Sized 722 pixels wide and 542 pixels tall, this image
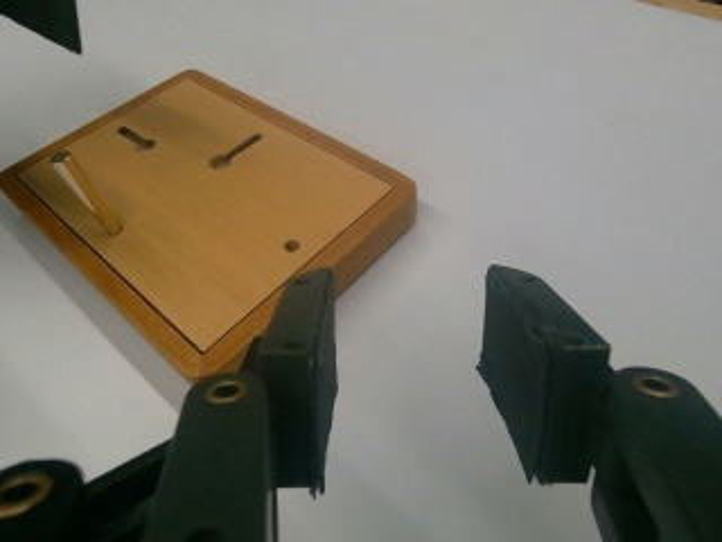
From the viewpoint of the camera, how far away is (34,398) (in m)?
0.187

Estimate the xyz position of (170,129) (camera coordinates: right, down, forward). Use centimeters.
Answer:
(-9.7, -7.2, 25.0)

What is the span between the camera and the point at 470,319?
0.633 ft

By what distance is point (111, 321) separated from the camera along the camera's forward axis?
0.678 ft

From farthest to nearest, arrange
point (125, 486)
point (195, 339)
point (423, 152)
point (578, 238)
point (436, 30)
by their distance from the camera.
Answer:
point (436, 30) > point (423, 152) > point (578, 238) > point (195, 339) > point (125, 486)

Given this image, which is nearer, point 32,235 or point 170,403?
point 170,403

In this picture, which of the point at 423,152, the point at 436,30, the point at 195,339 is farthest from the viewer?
the point at 436,30

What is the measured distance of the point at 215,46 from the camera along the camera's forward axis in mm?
343

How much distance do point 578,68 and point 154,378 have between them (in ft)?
0.933

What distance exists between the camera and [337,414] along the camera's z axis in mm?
174

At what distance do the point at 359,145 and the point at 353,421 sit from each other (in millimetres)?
151

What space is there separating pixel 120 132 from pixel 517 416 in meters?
0.246

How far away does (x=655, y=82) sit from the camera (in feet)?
0.907

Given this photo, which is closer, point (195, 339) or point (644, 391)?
point (644, 391)

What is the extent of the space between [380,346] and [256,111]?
0.142 meters

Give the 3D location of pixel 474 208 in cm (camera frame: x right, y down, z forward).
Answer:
(5.3, -2.9, 22.8)

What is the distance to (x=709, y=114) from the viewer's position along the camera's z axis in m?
0.255

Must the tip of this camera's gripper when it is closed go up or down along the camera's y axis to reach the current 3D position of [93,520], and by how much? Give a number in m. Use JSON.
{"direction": "down", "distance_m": 0.024}

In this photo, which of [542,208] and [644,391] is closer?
[644,391]

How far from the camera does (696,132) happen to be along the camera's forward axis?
0.248 meters

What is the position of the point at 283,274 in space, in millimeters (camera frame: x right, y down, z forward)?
(-29, 1, 186)

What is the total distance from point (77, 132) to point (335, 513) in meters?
0.228

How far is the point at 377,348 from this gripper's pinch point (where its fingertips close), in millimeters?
80

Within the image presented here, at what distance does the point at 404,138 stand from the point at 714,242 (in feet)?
0.498

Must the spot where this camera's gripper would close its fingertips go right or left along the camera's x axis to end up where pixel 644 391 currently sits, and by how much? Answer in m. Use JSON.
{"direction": "right", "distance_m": 0.028}

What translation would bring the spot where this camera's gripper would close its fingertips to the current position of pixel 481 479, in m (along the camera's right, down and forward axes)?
(0.028, 0.061, 0.044)

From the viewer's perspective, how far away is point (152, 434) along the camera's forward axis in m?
0.175
